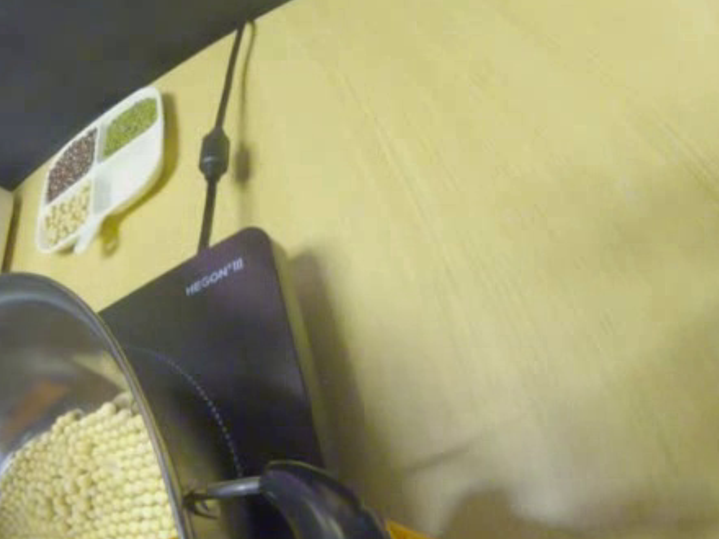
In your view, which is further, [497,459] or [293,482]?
[497,459]

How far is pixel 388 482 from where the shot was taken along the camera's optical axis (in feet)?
0.681

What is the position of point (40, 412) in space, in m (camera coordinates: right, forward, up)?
(-0.158, 0.217, -0.079)

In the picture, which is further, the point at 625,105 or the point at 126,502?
the point at 625,105

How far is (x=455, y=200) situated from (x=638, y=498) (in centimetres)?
17.9

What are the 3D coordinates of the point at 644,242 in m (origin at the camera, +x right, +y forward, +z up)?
(0.128, 0.211, 0.017)

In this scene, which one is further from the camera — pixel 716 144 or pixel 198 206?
pixel 198 206

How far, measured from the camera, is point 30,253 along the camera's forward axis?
0.420 m

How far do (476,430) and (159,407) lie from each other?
0.134 meters

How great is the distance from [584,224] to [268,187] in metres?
0.192

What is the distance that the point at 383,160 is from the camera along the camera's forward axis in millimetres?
297

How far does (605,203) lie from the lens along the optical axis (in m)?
0.228

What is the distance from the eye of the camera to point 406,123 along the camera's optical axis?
0.303 meters

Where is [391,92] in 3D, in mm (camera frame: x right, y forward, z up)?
(23, 323, 131)

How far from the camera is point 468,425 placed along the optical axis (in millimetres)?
206

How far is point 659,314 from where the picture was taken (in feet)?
0.633

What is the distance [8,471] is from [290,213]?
0.235 m

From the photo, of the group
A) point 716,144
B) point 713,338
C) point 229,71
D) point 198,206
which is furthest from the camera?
point 229,71

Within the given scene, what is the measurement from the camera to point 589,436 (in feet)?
0.598

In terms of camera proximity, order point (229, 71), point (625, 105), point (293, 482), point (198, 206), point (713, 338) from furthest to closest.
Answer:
point (229, 71), point (198, 206), point (625, 105), point (713, 338), point (293, 482)

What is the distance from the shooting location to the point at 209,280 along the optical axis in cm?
23.0

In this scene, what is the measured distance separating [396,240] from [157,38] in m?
0.354

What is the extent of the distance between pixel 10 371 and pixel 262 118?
0.848 feet
